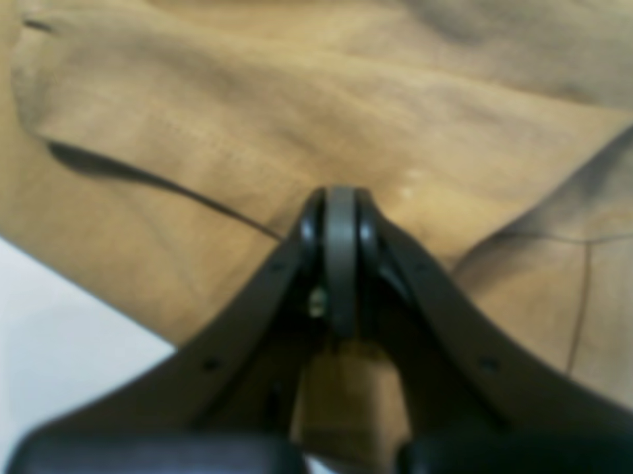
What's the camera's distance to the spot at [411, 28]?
about 12.6cm
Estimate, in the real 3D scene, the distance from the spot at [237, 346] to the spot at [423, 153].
about 8.7cm
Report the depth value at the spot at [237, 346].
about 6.3cm
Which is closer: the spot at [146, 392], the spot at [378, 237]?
the spot at [146, 392]
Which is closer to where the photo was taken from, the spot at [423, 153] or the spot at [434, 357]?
the spot at [434, 357]
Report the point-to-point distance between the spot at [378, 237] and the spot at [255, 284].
about 3.3cm
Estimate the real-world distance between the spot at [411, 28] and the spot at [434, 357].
about 11.5cm
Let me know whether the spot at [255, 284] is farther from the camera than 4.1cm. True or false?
true
